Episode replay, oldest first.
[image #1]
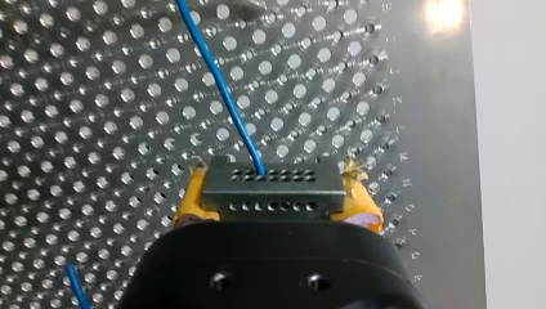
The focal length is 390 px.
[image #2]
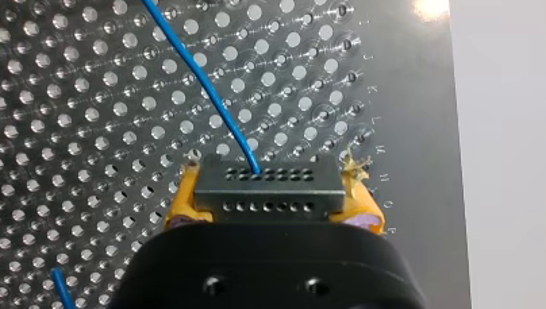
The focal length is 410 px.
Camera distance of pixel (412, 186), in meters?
0.305 m.
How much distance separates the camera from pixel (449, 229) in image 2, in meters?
0.315 m.
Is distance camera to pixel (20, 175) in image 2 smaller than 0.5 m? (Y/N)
Y.
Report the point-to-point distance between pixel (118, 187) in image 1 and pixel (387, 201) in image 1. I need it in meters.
0.215 m.
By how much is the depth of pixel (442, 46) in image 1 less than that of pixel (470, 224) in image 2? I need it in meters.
0.048 m.
